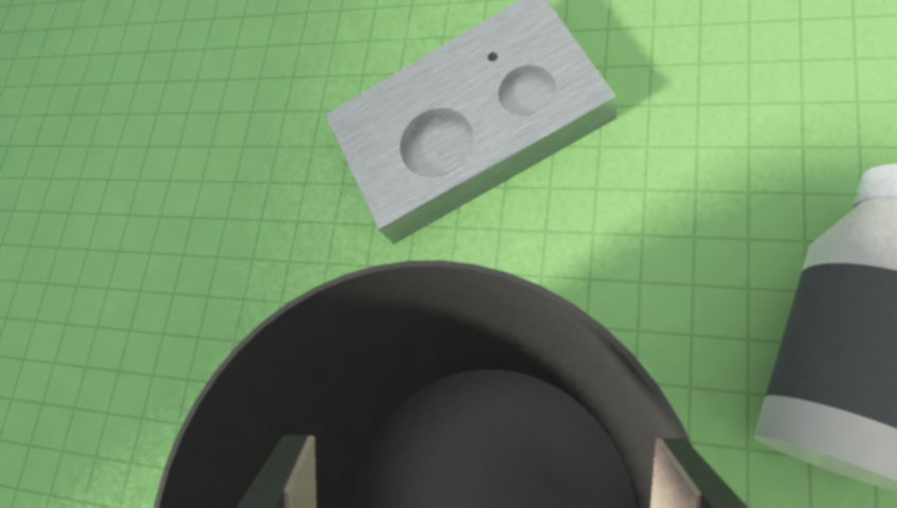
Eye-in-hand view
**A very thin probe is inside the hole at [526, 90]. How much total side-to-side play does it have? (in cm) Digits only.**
3

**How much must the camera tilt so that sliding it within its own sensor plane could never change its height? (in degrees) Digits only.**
23

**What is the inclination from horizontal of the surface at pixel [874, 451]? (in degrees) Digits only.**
7

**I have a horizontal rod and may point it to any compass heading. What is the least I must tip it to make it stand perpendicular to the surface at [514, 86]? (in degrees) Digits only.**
89

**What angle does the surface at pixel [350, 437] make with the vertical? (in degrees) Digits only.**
16

